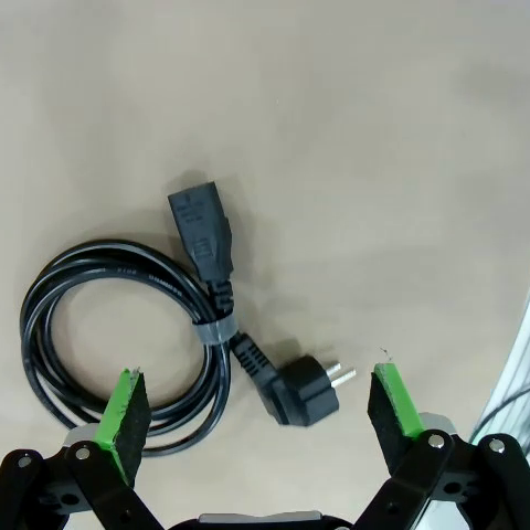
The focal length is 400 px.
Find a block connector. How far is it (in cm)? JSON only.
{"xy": [200, 226], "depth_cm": 18.0}
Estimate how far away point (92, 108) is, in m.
0.171
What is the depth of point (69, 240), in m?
0.193
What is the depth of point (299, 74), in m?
0.175
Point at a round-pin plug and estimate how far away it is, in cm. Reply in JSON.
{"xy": [303, 389], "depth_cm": 20.1}
